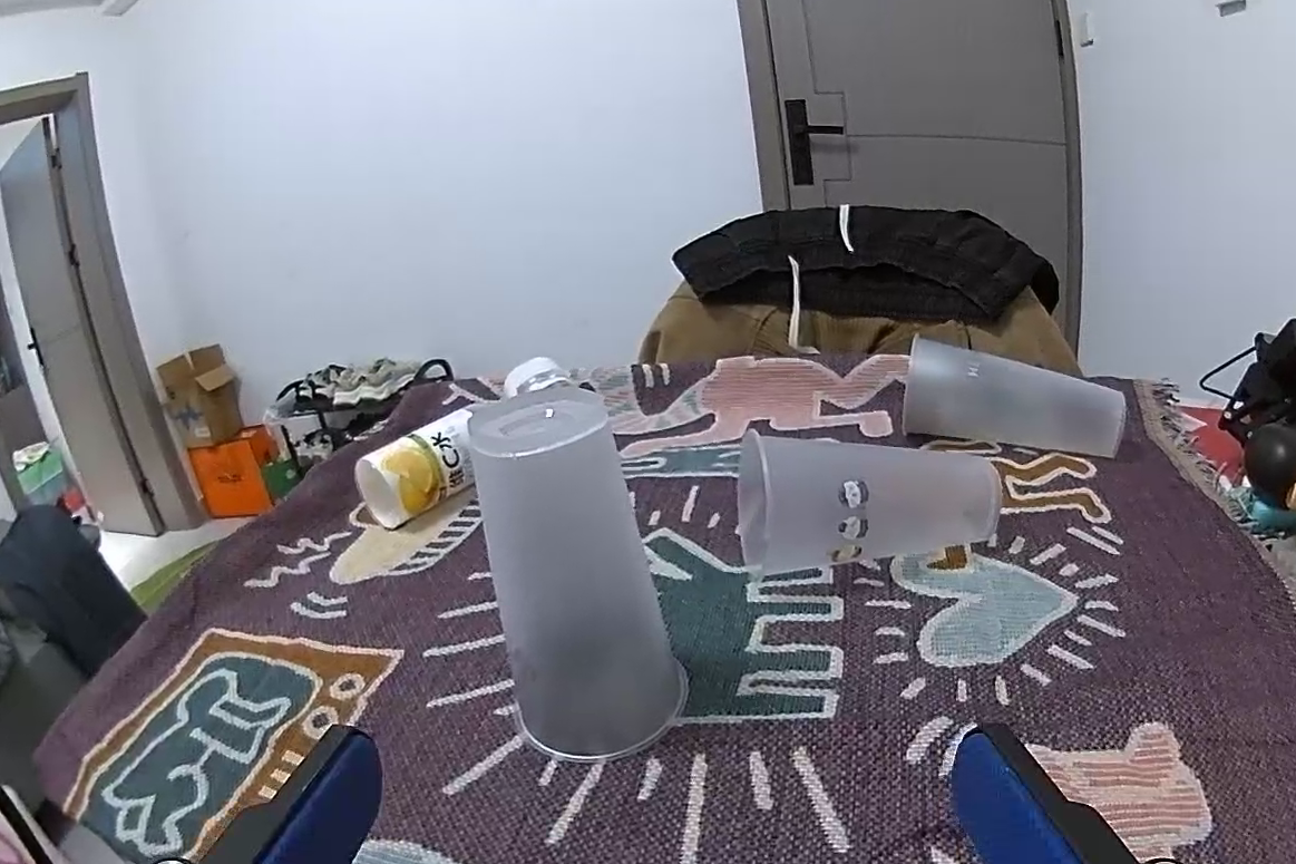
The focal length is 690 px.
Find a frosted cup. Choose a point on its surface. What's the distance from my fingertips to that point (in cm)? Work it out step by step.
Where the fingertips would meet: at (669, 722), depth ≈ 12.9 cm
Frosted cup: at (582, 588), depth ≈ 27.4 cm
Ahead = object depth - fingertip depth = 27.4 - 12.9 = 14.5 cm
Right of the fingertips ≈ -3.4 cm
Down from the fingertips ≈ -1.4 cm
Straight-line distance = √(ahead² + right² + down²) = √(14.5² + (-3.4)² + (-1.4)²) = 15.0 cm
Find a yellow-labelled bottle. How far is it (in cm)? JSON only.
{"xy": [420, 476], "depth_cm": 52.0}
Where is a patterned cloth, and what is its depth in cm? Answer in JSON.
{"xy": [877, 772], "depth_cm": 27.1}
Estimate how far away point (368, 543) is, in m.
0.519
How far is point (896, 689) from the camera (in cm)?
31.3
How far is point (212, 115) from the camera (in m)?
1.745
